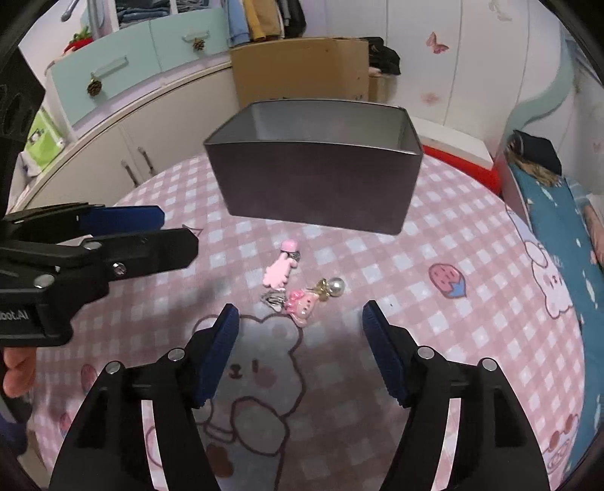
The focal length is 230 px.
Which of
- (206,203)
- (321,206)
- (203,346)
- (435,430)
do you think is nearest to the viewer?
(435,430)

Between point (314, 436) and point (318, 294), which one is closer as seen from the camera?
point (314, 436)

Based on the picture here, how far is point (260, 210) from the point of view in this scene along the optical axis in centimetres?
17.9

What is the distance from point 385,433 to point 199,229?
0.198 metres

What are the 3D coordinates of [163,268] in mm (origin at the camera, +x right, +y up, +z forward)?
(-58, -7, 90)

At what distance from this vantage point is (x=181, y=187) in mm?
230

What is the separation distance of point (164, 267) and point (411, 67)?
1.460m

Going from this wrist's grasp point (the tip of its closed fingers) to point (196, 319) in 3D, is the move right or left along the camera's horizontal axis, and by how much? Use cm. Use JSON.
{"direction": "left", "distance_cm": 6.6}

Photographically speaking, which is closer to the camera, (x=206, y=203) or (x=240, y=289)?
(x=240, y=289)

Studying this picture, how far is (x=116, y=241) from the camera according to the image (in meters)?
0.069

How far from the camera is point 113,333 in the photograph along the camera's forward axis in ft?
0.427

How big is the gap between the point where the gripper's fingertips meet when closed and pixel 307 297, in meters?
0.015

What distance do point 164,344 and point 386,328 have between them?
13.3 centimetres

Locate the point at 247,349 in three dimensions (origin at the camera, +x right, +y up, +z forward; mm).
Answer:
(-29, -56, 123)

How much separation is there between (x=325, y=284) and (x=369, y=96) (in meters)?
1.100

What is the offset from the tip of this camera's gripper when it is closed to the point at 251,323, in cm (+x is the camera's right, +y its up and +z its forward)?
(-2.9, -0.6, 0.4)

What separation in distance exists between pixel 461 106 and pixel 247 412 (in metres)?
1.528

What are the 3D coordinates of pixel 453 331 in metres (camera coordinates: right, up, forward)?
(0.096, -0.049, 0.115)

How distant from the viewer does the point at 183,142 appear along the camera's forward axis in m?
0.691

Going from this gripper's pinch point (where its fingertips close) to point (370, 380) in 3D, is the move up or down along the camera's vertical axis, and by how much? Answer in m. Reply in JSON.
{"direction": "down", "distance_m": 0.032}

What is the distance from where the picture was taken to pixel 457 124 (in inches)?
38.40

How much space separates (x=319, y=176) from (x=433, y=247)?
98mm

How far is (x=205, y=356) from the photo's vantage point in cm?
7.3

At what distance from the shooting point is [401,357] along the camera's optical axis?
0.071 meters

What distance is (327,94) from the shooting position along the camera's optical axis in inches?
24.61

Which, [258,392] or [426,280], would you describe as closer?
[258,392]

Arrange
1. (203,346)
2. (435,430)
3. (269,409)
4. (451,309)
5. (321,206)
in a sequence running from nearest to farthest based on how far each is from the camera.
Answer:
(435,430), (203,346), (269,409), (451,309), (321,206)
